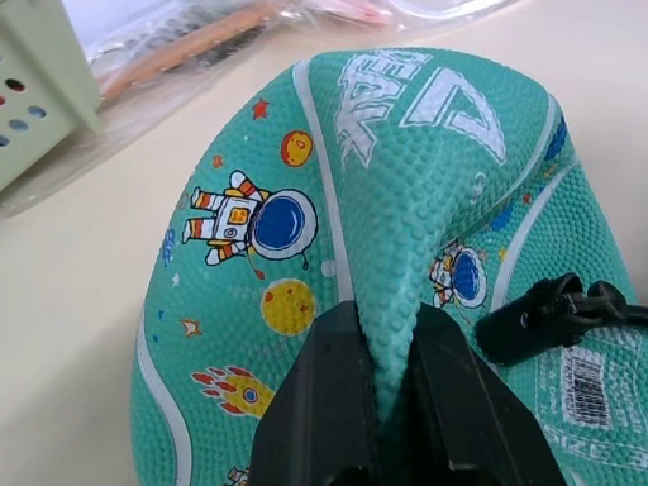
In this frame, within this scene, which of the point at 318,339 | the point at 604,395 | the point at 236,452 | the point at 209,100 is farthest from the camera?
the point at 209,100

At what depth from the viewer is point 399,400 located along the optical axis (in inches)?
2.72

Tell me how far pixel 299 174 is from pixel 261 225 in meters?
0.016

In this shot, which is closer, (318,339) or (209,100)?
(318,339)

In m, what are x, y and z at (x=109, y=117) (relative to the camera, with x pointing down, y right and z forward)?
(-0.105, -0.179, 0.421)

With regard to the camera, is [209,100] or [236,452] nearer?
[236,452]

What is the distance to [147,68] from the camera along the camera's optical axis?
455mm

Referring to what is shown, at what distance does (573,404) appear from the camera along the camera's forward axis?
0.131m

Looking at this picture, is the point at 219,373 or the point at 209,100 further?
the point at 209,100

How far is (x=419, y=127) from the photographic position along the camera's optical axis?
93 mm

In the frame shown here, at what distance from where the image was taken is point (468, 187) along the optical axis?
0.095m

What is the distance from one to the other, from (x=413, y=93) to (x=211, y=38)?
42.4 cm

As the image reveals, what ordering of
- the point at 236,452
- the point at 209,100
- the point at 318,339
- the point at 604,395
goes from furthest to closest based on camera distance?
the point at 209,100 → the point at 604,395 → the point at 236,452 → the point at 318,339

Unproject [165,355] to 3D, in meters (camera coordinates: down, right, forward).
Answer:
(0.027, -0.039, 0.120)

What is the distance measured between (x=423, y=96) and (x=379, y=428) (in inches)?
2.52

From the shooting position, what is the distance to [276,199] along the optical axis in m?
0.121

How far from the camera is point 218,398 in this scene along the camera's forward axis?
113mm

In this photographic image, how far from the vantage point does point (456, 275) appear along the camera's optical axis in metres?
0.122

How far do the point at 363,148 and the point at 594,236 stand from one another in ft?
0.317

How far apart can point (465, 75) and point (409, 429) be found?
7.8 centimetres

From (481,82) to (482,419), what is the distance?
78 mm

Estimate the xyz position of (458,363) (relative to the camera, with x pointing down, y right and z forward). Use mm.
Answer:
(17, 19, 68)

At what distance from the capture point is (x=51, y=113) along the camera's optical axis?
0.355m
